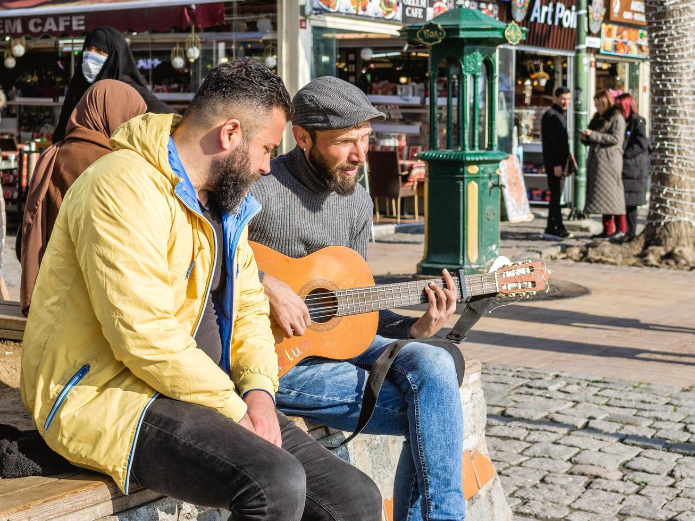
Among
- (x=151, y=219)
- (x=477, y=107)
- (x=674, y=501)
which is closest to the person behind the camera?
(x=151, y=219)

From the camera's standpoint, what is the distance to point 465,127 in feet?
30.4

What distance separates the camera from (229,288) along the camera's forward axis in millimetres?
2991

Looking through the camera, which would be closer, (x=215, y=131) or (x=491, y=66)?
(x=215, y=131)

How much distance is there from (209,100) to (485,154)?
6.55m

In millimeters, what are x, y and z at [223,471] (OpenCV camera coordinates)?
(-319, 543, 2546)

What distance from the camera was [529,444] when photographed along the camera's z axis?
16.6 ft

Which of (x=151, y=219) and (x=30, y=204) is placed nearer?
(x=151, y=219)

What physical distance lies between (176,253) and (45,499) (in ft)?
2.39

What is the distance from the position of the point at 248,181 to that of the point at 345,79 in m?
14.5

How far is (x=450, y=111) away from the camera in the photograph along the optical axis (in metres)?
9.48

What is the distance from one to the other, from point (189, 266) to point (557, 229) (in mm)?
10934

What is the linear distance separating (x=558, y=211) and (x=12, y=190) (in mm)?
7316

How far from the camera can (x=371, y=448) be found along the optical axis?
12.3 feet

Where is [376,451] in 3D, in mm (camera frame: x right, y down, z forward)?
(109, 725, 3770)

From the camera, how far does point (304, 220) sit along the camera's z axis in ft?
12.3

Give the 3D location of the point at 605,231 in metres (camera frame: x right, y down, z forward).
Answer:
(3.44, -0.39, 13.25)

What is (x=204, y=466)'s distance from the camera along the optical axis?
2561 millimetres

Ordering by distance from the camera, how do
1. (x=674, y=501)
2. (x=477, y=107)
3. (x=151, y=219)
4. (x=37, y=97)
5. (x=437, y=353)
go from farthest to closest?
(x=37, y=97), (x=477, y=107), (x=674, y=501), (x=437, y=353), (x=151, y=219)

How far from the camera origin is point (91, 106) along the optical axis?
4.46 m

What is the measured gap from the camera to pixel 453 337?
12.5ft

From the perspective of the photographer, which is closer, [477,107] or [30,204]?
[30,204]

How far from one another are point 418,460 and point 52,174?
2176 millimetres
